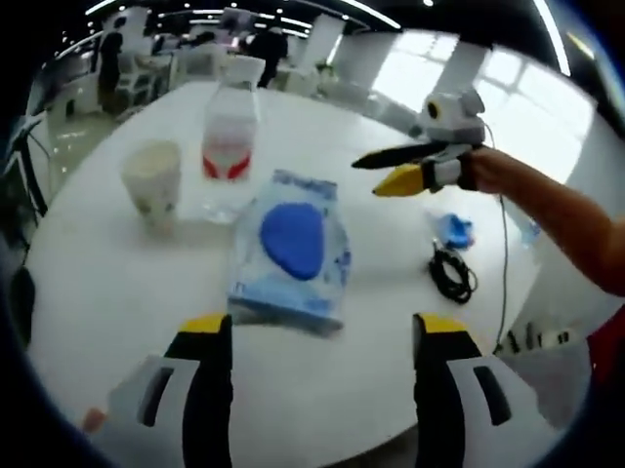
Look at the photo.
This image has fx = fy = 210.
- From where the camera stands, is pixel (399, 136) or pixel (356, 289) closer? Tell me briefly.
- Looks like pixel (356, 289).
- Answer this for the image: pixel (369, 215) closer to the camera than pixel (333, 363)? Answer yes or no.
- No.
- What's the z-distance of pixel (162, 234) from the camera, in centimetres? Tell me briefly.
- Somewhere near 17.7 centimetres.
